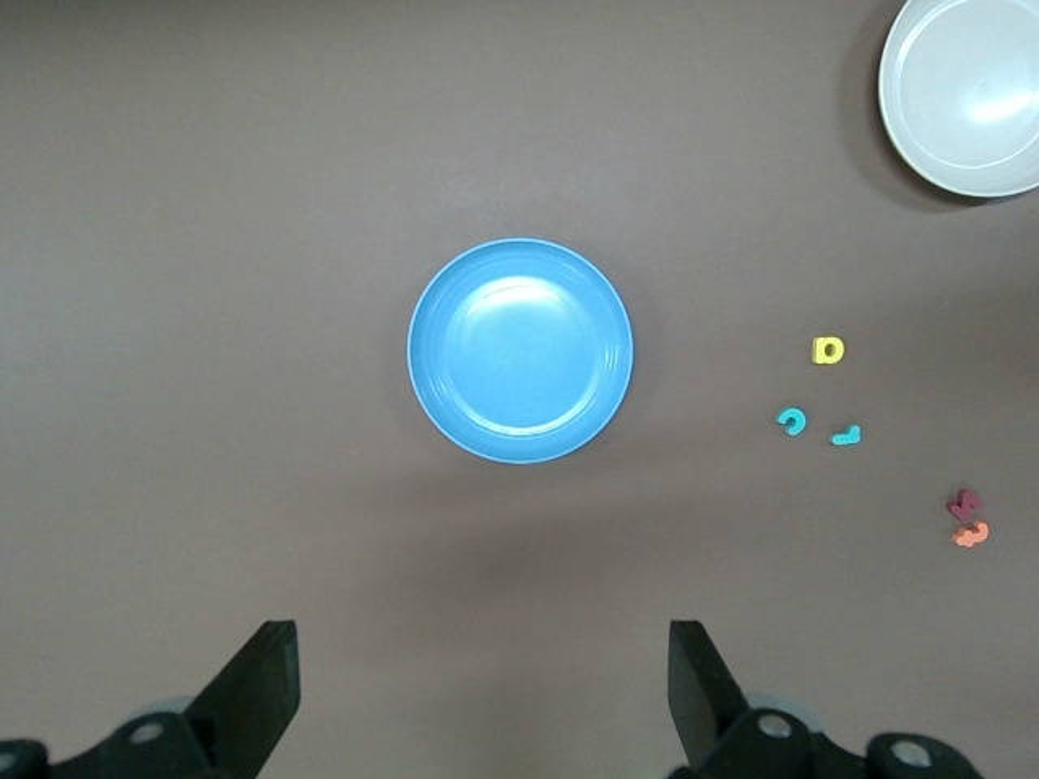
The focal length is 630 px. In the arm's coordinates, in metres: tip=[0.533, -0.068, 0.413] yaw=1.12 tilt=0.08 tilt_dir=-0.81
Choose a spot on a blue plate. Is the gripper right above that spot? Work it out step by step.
Blue plate: pixel (521, 352)
Going straight down, the gripper lands at: (526, 392)
Offset right in the picture ~ -0.003 m
Offset up in the picture ~ 0.036 m
Picture right, in the arm's axes = (cos(yaw), sin(yaw)) = (cos(1.12), sin(1.12)) = (0.436, 0.900)
Picture up, in the arm's axes = (-sin(yaw), cos(yaw)) = (-0.900, 0.436)
Move = offset right * picture right + offset up * picture up = -0.003 * (0.436, 0.900) + 0.036 * (-0.900, 0.436) = (-0.034, 0.013) m
Target = tip + move = (0.533, -0.068) + (-0.034, 0.013) = (0.499, -0.055) m
Distance to move = sqrt((-0.034)**2 + 0.013**2) = 0.036 m
Lined up (within 0.02 m)? 0.036 >= 0.02, so no
